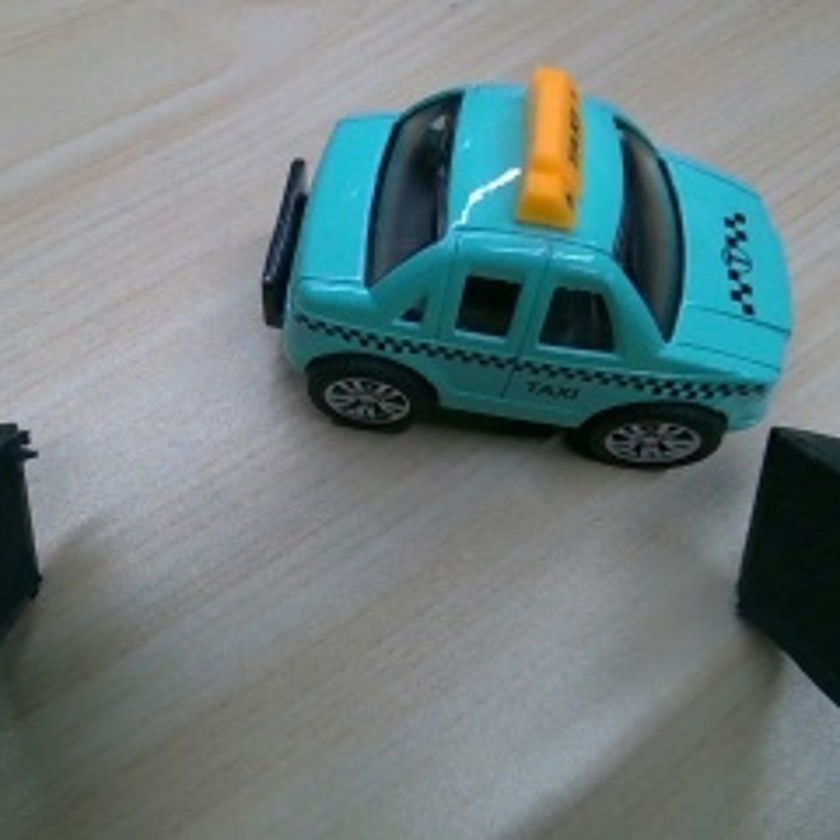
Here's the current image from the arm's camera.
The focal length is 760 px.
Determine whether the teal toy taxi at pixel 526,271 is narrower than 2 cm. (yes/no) no
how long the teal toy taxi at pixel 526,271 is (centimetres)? 6.7 cm
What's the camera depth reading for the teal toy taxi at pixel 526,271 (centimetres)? 8.6 cm
